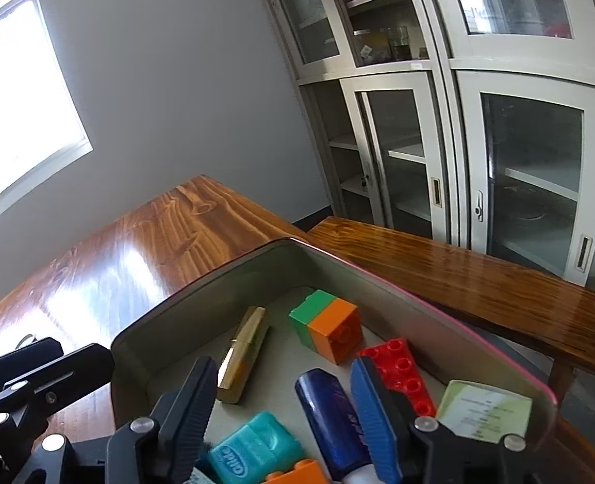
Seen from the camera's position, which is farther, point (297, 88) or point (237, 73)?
point (297, 88)

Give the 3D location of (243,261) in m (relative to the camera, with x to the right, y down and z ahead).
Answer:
(-0.046, 0.016, 0.265)

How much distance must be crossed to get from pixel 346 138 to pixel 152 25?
1070 mm

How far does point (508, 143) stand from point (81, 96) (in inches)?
60.43

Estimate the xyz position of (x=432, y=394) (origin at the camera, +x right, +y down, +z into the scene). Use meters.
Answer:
(0.085, 0.091, 0.167)

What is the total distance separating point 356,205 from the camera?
5.446ft

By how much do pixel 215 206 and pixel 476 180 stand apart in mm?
732

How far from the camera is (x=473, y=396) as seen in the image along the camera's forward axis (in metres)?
0.116

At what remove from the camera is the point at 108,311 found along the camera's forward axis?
1.201 ft

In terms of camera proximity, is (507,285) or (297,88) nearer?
(507,285)

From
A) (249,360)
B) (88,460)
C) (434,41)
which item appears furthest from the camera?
(434,41)

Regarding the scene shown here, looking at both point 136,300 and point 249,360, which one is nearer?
point 249,360

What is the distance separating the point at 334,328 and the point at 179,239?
373 millimetres

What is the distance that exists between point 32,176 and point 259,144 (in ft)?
3.545

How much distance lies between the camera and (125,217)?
29.89 inches

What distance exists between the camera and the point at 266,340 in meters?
0.251

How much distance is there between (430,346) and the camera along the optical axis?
170 millimetres

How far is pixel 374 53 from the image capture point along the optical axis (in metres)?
1.147

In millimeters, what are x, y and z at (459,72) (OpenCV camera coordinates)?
(426, -462, 678)

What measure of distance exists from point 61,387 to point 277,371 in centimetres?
16.0

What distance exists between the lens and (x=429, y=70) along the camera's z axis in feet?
2.509

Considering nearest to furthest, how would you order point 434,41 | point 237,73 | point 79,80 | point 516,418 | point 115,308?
point 516,418
point 115,308
point 434,41
point 79,80
point 237,73

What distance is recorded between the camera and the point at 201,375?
9.5cm
